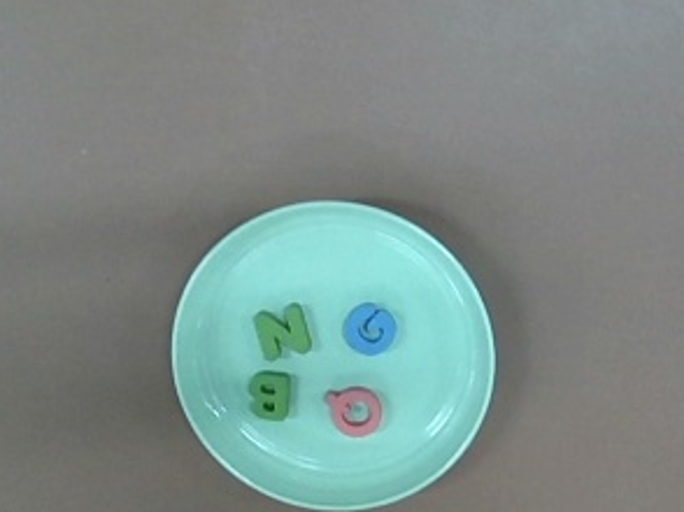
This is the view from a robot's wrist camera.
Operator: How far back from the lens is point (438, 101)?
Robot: 54.0 cm.
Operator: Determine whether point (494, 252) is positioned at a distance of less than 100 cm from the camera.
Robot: Yes.
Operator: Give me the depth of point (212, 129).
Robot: 56.1 cm.
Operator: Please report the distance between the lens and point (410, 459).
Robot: 56.9 cm.
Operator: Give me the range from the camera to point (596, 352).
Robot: 55.4 cm.
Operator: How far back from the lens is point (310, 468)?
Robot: 58.3 cm.
